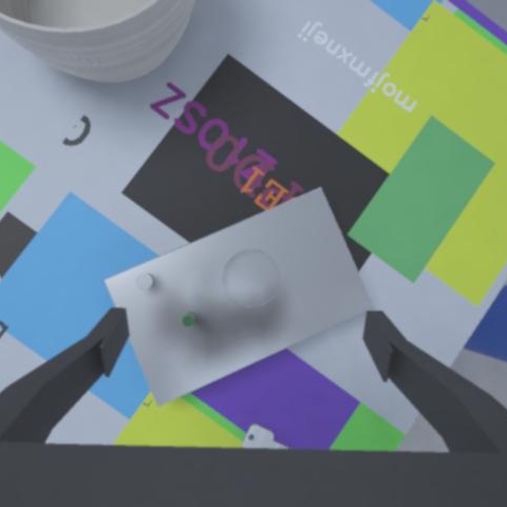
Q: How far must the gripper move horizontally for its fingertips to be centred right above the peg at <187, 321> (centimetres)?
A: approximately 3 centimetres
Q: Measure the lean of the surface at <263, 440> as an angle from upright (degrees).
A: approximately 90°
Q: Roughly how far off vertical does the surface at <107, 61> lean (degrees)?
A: approximately 8°
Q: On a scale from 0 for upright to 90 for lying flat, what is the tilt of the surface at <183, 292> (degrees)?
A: approximately 90°
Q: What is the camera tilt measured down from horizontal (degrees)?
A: approximately 83°
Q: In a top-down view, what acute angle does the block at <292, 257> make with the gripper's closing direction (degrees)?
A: approximately 24°
